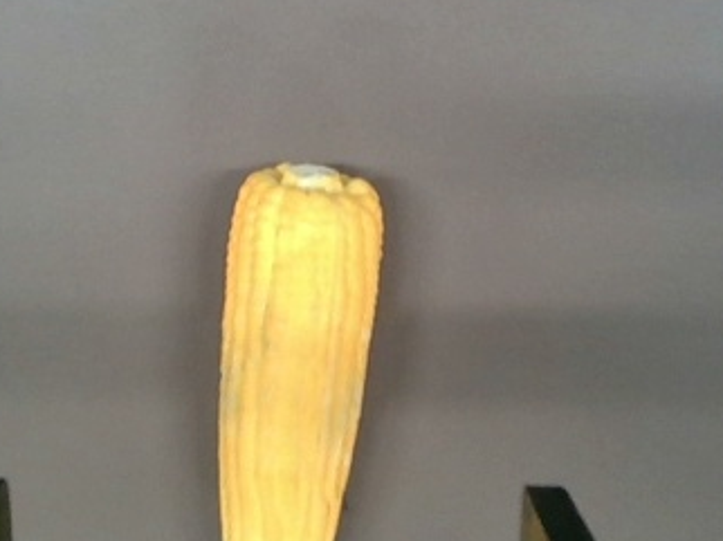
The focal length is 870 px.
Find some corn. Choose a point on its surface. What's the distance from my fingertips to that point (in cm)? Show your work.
Where the fingertips would meet: at (274, 506), depth ≈ 16.4 cm
Corn: at (308, 225), depth ≈ 27.1 cm
Forward = object depth - fingertip depth = 27.1 - 16.4 = 10.7 cm
Right of the fingertips ≈ 0.4 cm
Down from the fingertips ≈ -4.9 cm
Distance = √(forward² + right² + down²) = √(10.7² + 0.4² + (-4.9)²) = 11.8 cm
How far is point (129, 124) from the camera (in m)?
0.308
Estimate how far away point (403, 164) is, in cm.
30.8
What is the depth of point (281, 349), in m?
0.277
